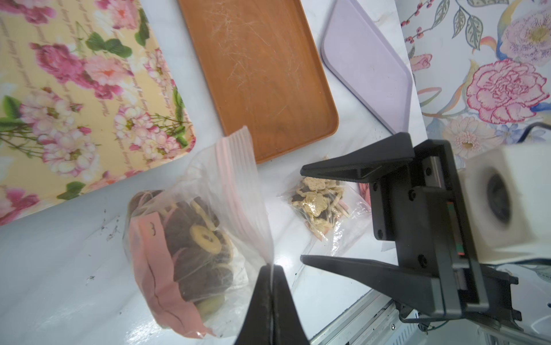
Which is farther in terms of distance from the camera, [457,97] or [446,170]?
[457,97]

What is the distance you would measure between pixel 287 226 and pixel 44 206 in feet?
0.806

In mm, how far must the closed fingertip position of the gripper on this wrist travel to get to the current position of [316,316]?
253

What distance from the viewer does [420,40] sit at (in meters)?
0.626

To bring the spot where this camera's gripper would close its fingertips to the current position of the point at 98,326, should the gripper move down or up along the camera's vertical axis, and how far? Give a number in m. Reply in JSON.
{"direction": "down", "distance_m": 0.079}

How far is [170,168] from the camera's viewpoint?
8.43 inches

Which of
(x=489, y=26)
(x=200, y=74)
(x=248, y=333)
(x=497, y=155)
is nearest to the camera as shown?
(x=248, y=333)

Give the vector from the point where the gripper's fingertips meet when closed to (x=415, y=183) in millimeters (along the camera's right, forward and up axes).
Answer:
(101, 42, 40)

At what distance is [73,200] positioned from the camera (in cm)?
17.1

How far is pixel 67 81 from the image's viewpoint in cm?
17.8

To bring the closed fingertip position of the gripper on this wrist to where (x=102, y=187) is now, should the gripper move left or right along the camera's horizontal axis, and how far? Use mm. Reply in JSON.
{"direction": "left", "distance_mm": 161}

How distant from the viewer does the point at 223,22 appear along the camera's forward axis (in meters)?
0.273

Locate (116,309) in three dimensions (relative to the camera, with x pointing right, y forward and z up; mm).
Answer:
(-143, 176, -121)

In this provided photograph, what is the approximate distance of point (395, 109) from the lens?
19.30 inches

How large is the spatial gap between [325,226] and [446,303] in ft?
0.601

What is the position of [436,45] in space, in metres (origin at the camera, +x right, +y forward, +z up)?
(0.506, 0.594, 0.353)

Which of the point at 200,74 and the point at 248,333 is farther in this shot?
the point at 200,74

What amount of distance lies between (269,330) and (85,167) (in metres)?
0.211

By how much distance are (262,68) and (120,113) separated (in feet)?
0.631

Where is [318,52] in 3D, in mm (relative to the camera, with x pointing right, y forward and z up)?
(89, 374, 209)

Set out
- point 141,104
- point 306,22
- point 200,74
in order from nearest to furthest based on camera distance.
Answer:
point 141,104 → point 200,74 → point 306,22

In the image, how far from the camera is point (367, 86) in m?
0.440

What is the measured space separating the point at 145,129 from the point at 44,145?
0.248ft

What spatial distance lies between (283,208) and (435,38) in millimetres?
718

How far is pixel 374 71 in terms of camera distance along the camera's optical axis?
46.5 centimetres

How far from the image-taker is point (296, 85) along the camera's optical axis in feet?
1.070

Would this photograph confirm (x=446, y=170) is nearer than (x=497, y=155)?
No
